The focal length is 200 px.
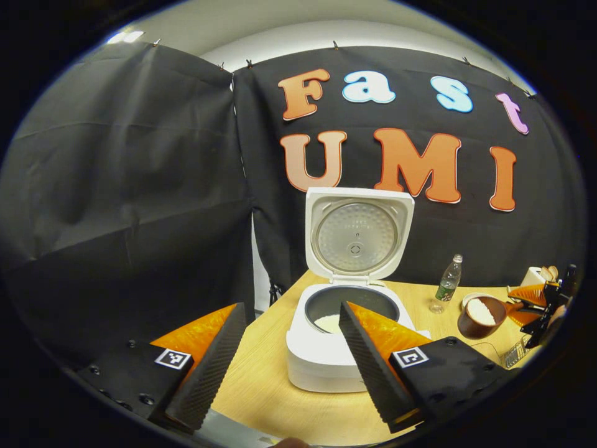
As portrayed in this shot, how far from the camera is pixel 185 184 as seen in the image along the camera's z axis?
68.9 centimetres

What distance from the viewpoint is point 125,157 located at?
1.380ft

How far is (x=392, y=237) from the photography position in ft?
1.412

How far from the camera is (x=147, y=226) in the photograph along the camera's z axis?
0.512m

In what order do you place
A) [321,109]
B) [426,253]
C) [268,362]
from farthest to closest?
[321,109] → [426,253] → [268,362]

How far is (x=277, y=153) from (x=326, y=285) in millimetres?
849

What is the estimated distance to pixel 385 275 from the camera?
466 millimetres

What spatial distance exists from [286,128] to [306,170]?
292 millimetres

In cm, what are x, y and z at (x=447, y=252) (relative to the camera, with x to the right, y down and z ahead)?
(61.8, 13.0, 64.4)

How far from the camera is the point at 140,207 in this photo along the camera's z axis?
19.28 inches

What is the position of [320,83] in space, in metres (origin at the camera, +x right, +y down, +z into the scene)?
(0.127, -0.812, 0.764)

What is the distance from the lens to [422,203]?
2.213 feet

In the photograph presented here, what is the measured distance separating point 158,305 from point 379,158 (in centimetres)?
108.0

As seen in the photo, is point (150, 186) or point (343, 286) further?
point (150, 186)

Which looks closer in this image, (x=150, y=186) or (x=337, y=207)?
(x=337, y=207)

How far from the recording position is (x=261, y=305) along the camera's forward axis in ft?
4.669

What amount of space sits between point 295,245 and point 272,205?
0.972 ft

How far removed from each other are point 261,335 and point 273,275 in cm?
77.3

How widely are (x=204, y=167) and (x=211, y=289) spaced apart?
0.655 meters

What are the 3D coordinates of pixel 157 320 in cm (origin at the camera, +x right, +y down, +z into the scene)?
(-51.5, 40.7, 51.3)

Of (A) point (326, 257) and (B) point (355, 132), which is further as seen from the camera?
(B) point (355, 132)

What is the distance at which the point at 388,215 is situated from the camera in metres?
0.410

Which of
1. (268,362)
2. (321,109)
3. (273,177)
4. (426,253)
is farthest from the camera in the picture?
(273,177)
